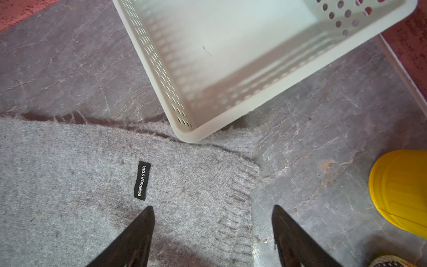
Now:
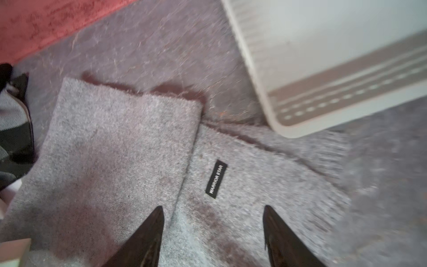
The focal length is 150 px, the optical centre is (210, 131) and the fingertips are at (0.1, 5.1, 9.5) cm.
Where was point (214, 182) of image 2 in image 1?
[140, 184]
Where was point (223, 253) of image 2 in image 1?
[154, 252]
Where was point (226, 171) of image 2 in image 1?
[151, 170]
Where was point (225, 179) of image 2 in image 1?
[151, 178]
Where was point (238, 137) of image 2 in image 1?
[155, 134]
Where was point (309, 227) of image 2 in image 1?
[229, 202]
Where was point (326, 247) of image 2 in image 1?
[246, 215]
